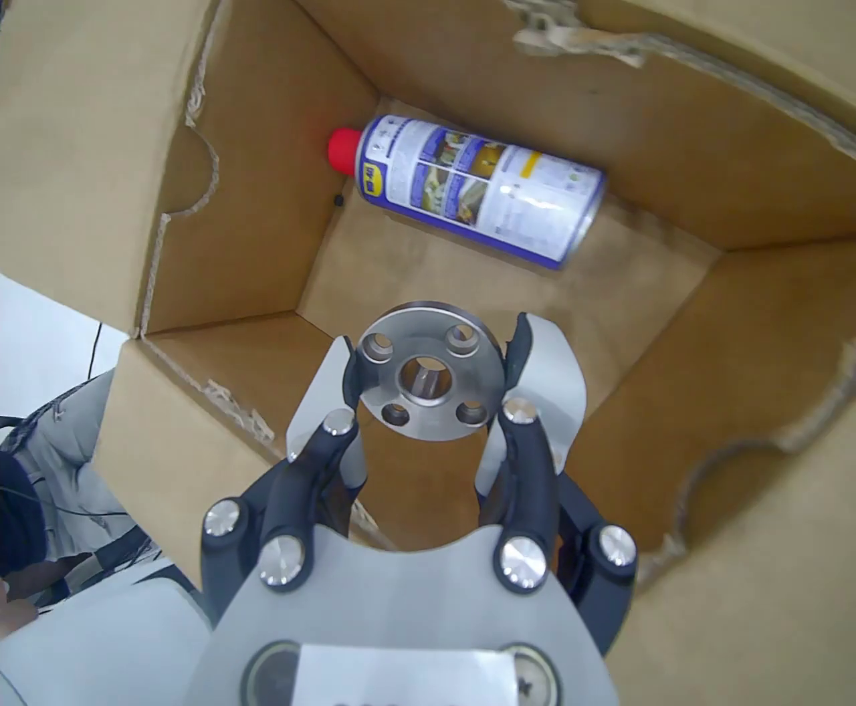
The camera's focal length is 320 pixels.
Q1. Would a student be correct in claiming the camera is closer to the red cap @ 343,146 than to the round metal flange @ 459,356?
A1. no

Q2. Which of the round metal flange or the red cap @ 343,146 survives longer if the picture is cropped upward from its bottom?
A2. the red cap

